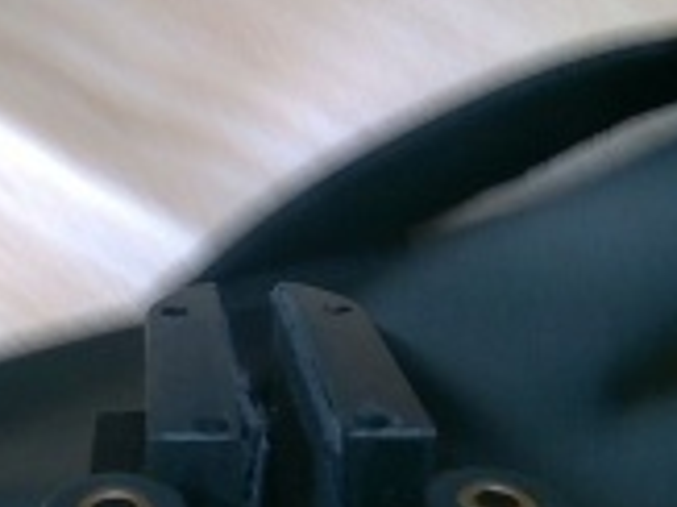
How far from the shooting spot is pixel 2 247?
7.79 inches

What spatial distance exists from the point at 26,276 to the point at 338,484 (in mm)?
140

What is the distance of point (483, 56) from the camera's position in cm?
23.7

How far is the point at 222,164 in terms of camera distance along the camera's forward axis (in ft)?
0.705

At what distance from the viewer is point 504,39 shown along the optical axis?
0.786ft

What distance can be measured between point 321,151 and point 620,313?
11.6 cm

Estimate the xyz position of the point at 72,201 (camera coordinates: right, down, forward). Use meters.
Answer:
(-0.062, -0.012, 0.205)

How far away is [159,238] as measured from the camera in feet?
0.675

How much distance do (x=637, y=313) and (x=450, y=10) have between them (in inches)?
5.60

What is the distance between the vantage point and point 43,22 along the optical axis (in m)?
0.219

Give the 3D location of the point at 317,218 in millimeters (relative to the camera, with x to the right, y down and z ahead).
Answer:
(-5, -7, 173)

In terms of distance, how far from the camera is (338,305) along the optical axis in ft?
0.357

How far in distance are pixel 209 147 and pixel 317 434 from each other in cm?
14.4

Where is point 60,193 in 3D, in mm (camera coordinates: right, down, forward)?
(-65, -14, 205)

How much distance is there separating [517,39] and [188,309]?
0.502 ft

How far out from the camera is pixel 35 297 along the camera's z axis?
196 mm

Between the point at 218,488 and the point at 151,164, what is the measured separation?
145 millimetres

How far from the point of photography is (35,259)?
0.198 metres
